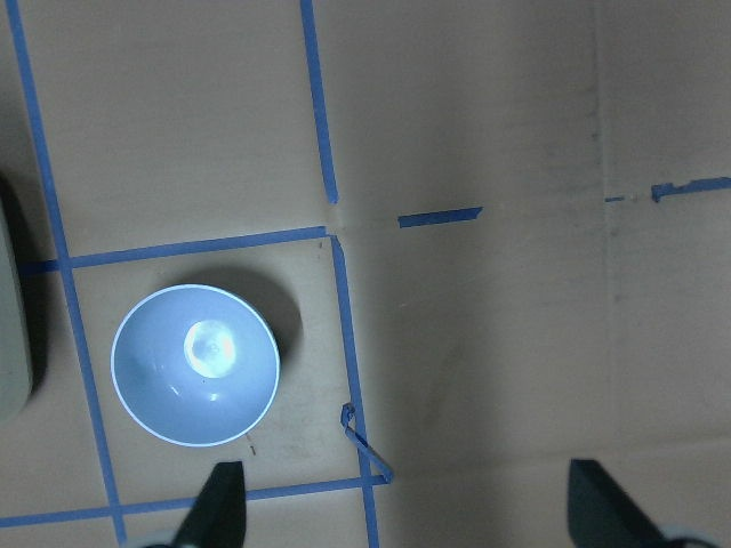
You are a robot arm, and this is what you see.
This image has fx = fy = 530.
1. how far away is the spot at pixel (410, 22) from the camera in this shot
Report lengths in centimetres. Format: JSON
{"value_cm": 43.8}
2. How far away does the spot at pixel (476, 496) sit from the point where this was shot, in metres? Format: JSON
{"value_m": 0.506}
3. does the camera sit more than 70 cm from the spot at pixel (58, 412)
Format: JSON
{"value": false}
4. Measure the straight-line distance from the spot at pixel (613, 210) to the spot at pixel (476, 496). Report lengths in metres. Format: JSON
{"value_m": 0.294}
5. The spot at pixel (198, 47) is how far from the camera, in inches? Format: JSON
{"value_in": 17.3}
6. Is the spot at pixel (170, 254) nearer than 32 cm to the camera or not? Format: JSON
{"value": false}
